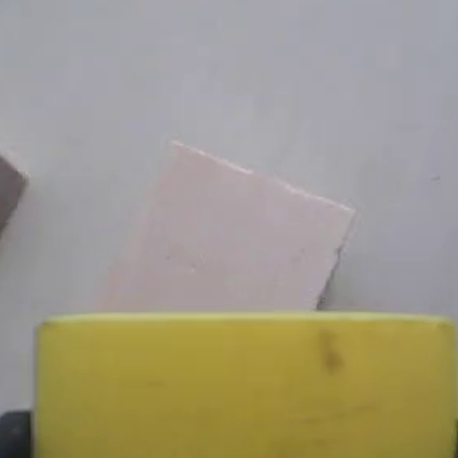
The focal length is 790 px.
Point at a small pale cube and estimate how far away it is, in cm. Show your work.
Position in the image: (233, 239)
Opposite edges: (140, 226), (322, 291)
Apparent size = √((322 − 140)² + (291 − 226)²) = 193 px
Real size ≈ 7.5 cm
Depth = focal length × real size ÷ apparent size = 790 × 7.5 ÷ 193 = 30.7 cm
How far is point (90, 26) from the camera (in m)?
0.40
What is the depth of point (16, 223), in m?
0.39
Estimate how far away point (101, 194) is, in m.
0.39
